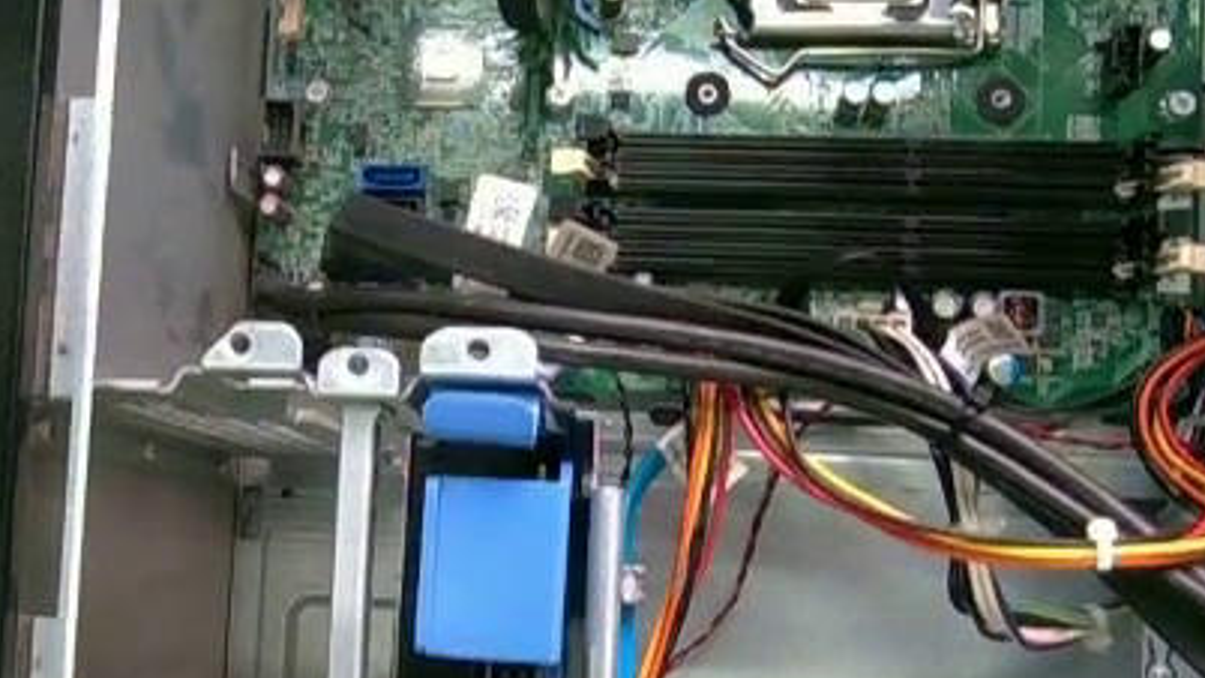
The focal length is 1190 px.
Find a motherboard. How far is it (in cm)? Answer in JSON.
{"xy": [765, 25], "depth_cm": 30.9}
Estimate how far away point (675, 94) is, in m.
0.315
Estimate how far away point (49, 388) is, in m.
0.172
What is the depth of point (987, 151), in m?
0.300
